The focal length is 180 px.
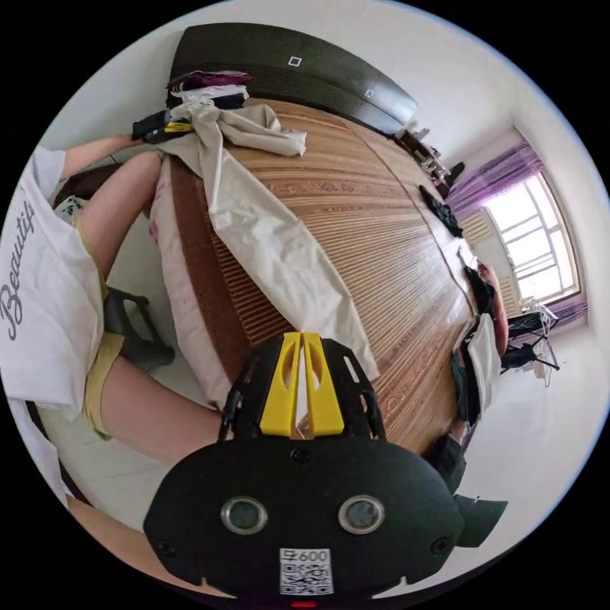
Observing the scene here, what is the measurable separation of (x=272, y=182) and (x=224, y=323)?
467mm

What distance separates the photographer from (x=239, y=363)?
0.343 m

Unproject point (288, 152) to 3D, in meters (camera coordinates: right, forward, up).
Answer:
(-0.058, 0.521, 0.609)

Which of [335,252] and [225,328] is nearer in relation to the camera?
[225,328]

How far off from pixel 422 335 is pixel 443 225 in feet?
3.675

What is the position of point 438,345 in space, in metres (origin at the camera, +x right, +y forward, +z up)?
(0.560, 0.620, -0.133)

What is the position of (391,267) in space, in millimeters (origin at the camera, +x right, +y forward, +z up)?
(331, 622, 171)

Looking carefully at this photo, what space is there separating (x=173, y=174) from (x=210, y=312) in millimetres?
431

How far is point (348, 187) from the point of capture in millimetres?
639

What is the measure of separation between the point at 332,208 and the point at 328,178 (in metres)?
0.180

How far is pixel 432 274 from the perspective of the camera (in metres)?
0.762

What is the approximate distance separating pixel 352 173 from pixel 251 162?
48.4 centimetres

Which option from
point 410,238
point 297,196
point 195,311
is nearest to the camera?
point 195,311

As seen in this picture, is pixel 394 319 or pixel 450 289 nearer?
pixel 394 319

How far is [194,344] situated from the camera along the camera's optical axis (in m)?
0.340

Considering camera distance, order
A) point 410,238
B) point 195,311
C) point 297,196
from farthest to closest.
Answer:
point 410,238 → point 297,196 → point 195,311

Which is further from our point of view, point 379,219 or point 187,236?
point 379,219

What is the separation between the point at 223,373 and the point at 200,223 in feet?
1.137

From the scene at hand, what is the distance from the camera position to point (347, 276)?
1.708 feet

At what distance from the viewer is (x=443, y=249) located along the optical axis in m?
0.928

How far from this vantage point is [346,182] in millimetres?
646

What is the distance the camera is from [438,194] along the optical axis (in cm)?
136.7

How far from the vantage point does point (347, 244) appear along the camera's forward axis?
553 mm
